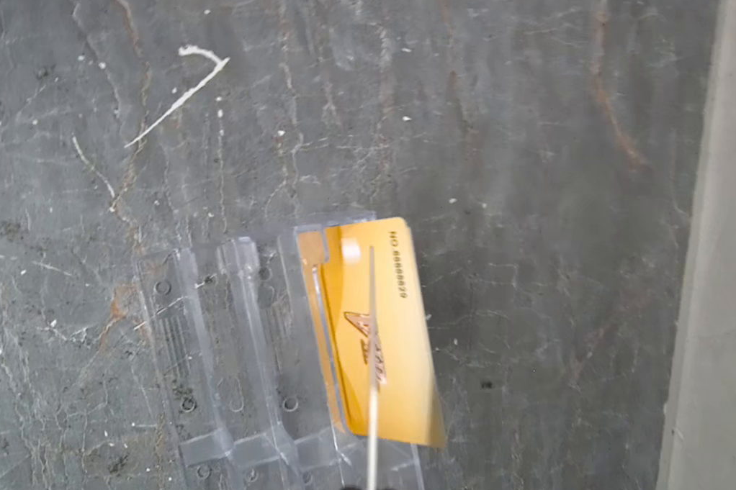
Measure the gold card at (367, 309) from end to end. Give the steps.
Physical span ≈ 8.2 cm
Endpoints: (352, 223), (390, 439)
Span in pixels = √((390 − 352)² + (439 − 223)²) = 219 px
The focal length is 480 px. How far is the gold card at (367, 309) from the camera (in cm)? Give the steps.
Distance from the camera = focal length × physical span / span in pixels = 480 × 8.2 / 219 = 18.0 cm
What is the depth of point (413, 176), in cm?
30.3
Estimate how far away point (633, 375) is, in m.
0.373
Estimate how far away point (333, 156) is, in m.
0.285
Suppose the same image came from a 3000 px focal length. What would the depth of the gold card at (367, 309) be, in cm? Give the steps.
Distance from the camera = focal length × physical span / span in pixels = 3000 × 8.2 / 219 = 112.3 cm
